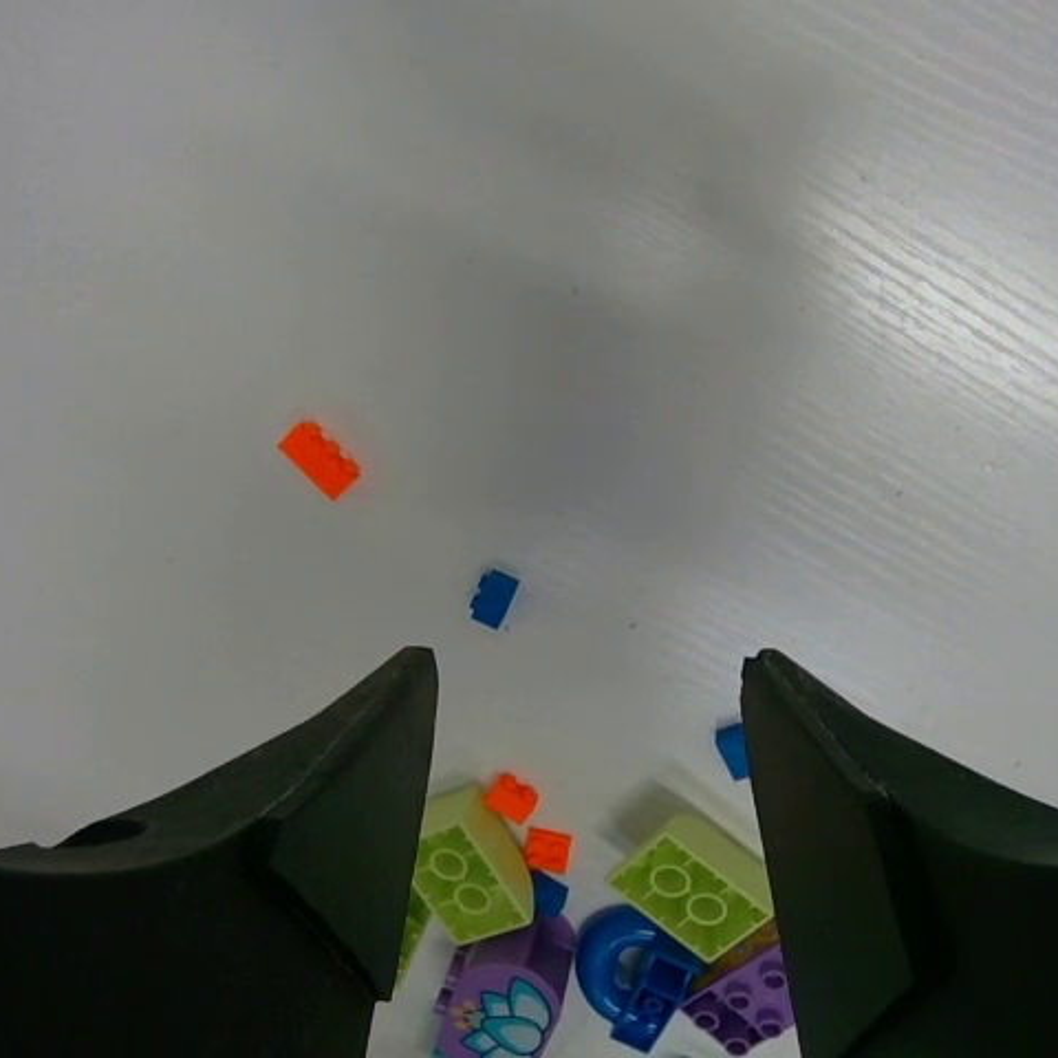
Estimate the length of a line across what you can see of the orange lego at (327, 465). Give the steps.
Actual size ≈ 2.5 cm
Opposite edges: (291, 429), (349, 486)
Size in pixels = sqrt((349 - 291)^2 + (486 - 429)^2) = 81 px
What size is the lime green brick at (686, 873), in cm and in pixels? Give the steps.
Actual size ≈ 4.8 cm
Opposite edges: (647, 842), (755, 929)
Size in pixels = sqrt((755 - 647)^2 + (929 - 842)^2) = 139 px
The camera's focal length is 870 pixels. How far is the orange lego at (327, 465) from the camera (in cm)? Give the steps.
Distance = focal length * actual size / size in pixels = 870 * 2.5 / 81 = 26.9 cm
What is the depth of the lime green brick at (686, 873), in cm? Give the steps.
Distance = focal length * actual size / size in pixels = 870 * 4.8 / 139 = 30.0 cm
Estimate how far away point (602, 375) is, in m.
0.249
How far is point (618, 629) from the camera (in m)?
0.278
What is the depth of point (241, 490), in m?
0.279
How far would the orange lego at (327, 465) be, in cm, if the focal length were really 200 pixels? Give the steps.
Distance = focal length * actual size / size in pixels = 200 * 2.5 / 81 = 6.2 cm
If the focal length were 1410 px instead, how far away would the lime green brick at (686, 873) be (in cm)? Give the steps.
Distance = focal length * actual size / size in pixels = 1410 * 4.8 / 139 = 48.7 cm
